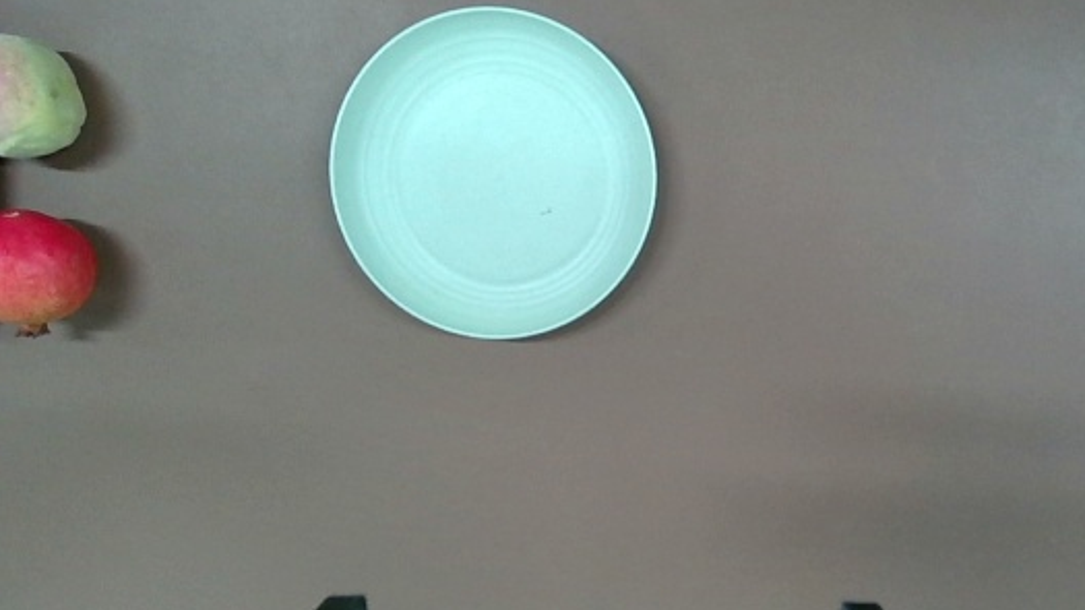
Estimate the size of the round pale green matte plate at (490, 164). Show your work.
Actual span ≈ 22.5 cm
Opposite edges: (493, 7), (493, 338)
Span in the image = 338 - 7 = 331 px
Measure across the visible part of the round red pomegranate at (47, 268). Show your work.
Actual span ≈ 7.8 cm
Opposite edges: (47, 216), (47, 329)
Span in the image = 329 - 216 = 113 px
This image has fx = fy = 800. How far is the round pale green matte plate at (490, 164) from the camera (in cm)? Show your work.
Distance = focal length * actual span / span in the image = 800 * 22.5 / 331 = 54.4 cm
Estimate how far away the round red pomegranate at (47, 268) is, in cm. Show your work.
Distance = focal length * actual span / span in the image = 800 * 7.8 / 113 = 55.2 cm
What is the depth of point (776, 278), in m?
0.577
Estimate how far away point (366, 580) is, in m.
0.615
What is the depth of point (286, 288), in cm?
58.6
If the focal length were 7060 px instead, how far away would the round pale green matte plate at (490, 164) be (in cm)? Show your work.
Distance = focal length * actual span / span in the image = 7060 * 22.5 / 331 = 479.9 cm
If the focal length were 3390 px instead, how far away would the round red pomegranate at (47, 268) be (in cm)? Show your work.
Distance = focal length * actual span / span in the image = 3390 * 7.8 / 113 = 234.0 cm
